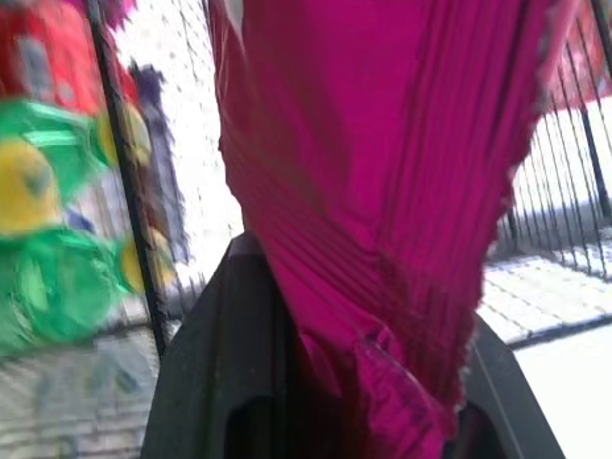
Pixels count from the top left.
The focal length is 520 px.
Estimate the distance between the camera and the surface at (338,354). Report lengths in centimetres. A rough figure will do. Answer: ~6 cm
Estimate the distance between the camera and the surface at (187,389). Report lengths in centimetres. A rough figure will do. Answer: ~6 cm
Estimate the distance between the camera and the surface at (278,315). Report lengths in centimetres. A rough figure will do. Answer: ~7 cm
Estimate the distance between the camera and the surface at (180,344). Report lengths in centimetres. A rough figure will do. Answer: ~7 cm
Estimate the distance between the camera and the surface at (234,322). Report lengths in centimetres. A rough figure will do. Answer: ~7 cm
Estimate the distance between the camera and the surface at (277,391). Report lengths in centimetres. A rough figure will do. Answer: ~6 cm
